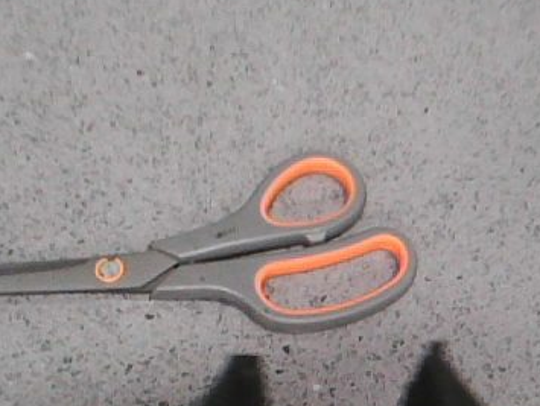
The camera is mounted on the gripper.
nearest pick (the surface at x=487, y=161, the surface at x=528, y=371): surface at x=528, y=371
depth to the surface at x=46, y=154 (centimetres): 33
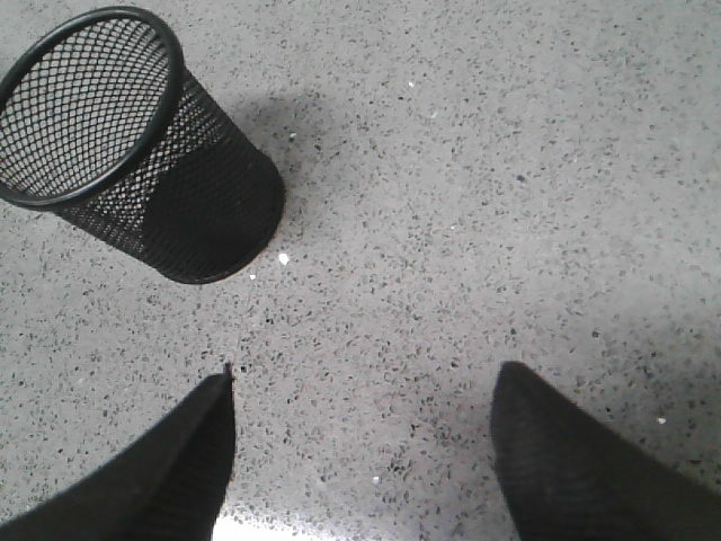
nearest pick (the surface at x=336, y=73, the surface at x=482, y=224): surface at x=482, y=224
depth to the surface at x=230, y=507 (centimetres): 23
